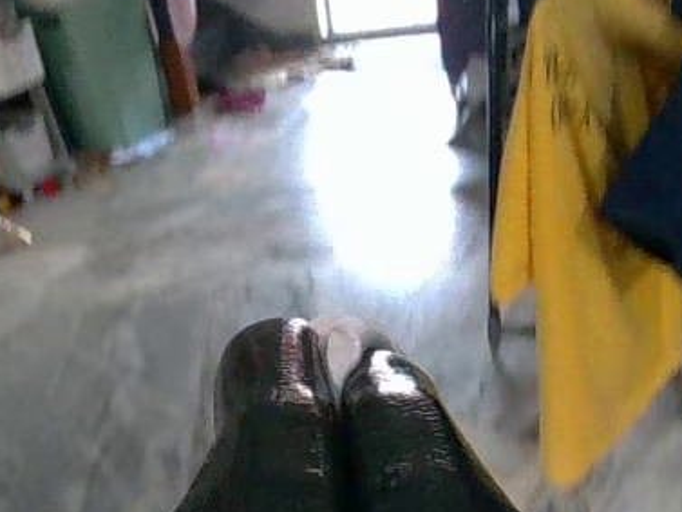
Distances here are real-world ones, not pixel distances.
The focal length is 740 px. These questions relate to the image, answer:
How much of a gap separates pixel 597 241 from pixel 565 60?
0.184m

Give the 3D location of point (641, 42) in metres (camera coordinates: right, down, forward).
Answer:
(0.275, -0.195, 0.712)

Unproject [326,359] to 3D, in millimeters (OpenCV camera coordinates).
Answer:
(-2, 13, 88)

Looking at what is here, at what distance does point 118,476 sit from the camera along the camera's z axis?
3.872 ft

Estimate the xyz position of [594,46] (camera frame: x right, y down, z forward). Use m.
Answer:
(0.228, -0.189, 0.699)

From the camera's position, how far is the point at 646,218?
2.209 feet

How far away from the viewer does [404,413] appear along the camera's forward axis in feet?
0.236

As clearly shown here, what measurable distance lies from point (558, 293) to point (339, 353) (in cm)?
68.9

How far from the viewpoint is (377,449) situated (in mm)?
68

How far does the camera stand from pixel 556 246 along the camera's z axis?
2.349ft

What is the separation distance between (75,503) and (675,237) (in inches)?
38.02

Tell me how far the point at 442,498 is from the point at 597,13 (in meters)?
0.706

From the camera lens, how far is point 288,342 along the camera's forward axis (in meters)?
0.087

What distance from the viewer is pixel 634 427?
3.796 feet

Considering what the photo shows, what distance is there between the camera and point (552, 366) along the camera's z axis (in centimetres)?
80.0

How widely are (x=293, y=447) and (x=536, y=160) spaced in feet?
2.127

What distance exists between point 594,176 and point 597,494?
553mm

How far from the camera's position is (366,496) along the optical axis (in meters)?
0.064
